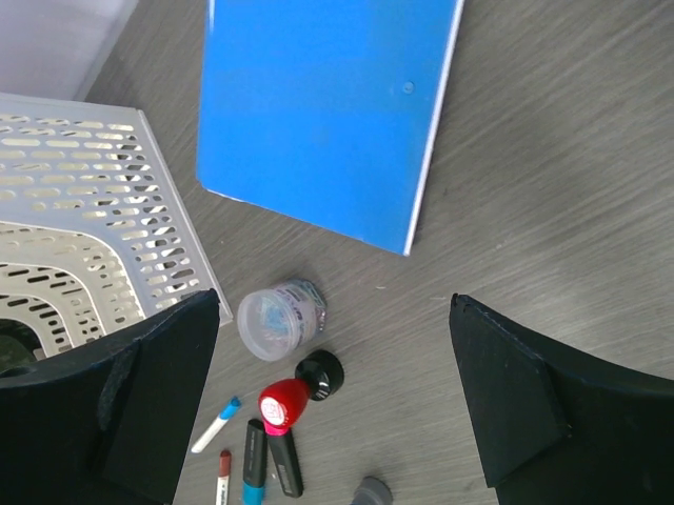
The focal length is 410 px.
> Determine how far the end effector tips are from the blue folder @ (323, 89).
224 millimetres
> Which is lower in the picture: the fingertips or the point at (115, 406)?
the point at (115, 406)
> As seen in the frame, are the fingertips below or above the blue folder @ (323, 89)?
below
